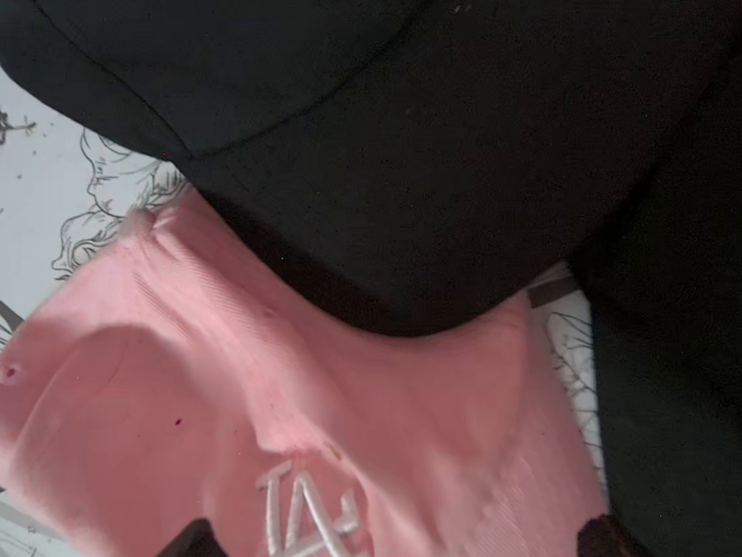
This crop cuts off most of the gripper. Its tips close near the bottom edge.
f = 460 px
Input: What's the approach distance from the fingertips to the pink cap located at (183, 395)?
A: 11.7cm B: 2.5cm C: 5.4cm
Output: C: 5.4cm
Input: Which side would I find the pink cap located at (183, 395) on relative to my fingers, left or right?
A: left B: right
Output: A: left
